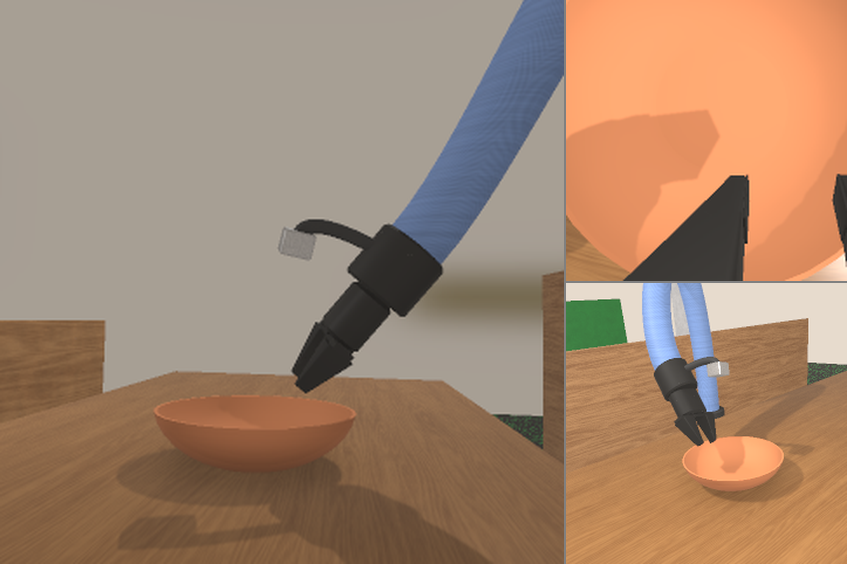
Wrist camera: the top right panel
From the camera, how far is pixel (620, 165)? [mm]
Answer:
Estimated at 173 mm.
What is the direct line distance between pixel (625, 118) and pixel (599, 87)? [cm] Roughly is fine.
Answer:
About 2 cm apart.
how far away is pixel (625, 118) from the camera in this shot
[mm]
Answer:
Pixel (625, 118) sits about 181 mm away.
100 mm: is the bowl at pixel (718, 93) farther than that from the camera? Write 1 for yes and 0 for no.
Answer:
1
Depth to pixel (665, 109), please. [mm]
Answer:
The camera is 185 mm from pixel (665, 109).
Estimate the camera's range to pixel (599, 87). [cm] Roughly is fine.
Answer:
17 cm from the camera.
